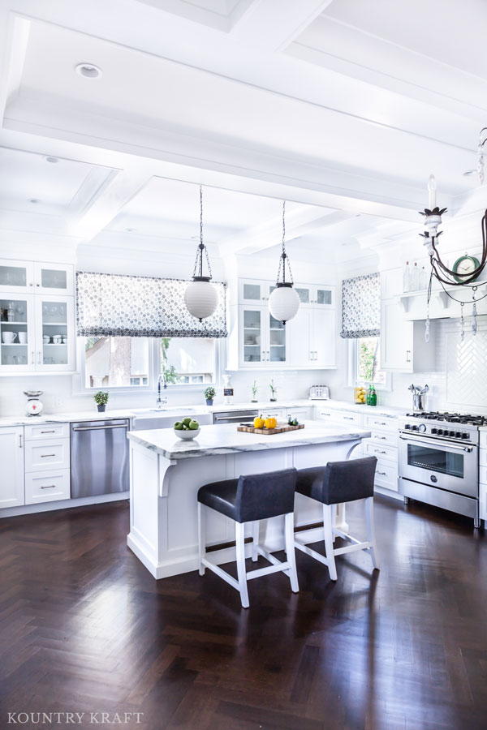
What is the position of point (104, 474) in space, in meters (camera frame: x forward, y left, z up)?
(5.26, 1.50, -1.18)

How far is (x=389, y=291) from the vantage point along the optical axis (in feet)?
19.1

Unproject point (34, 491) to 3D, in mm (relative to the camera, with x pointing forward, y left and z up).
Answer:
(4934, 2116, -1286)

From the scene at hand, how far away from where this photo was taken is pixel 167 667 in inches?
97.0

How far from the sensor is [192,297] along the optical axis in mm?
3867

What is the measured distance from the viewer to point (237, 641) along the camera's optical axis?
2695 mm

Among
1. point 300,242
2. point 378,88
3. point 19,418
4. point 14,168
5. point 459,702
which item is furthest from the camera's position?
point 300,242

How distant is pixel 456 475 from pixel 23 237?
502 cm

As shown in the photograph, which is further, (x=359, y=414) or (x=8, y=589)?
(x=359, y=414)

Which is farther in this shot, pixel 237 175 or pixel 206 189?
pixel 206 189

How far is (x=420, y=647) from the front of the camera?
263cm

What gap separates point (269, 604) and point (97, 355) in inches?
149

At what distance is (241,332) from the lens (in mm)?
6441

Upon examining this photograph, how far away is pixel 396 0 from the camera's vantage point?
6.94 feet

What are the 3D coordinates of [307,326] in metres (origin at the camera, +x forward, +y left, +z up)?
(6.94, -0.91, 0.55)

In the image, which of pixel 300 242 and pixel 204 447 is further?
pixel 300 242

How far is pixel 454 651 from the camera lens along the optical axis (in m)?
2.60

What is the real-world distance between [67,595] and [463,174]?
14.1 feet

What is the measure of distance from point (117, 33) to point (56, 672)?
3.05m

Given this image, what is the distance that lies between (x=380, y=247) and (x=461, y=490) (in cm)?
290

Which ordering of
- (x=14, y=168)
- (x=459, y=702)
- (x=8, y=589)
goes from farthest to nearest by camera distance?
(x=14, y=168) → (x=8, y=589) → (x=459, y=702)

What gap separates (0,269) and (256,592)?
402 centimetres

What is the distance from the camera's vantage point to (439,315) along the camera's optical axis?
504cm
